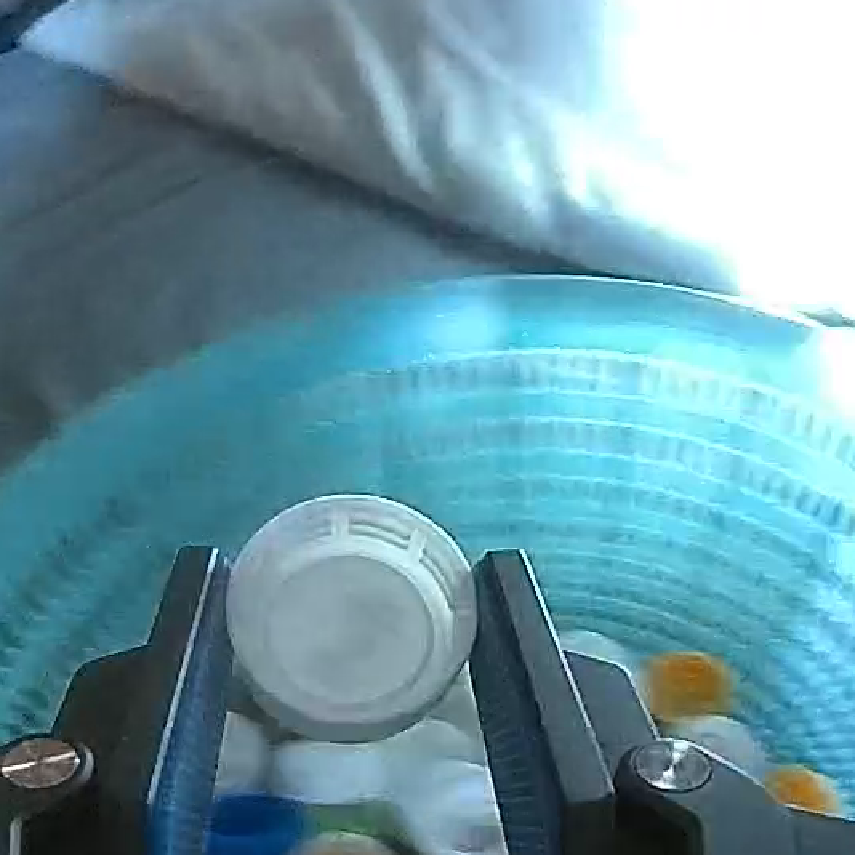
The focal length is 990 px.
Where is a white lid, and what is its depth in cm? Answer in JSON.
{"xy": [351, 599], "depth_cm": 11.0}
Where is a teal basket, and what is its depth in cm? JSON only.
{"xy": [734, 484], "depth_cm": 31.3}
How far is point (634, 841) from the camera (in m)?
0.07
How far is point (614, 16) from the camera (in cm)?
59.3
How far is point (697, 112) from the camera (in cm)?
51.4
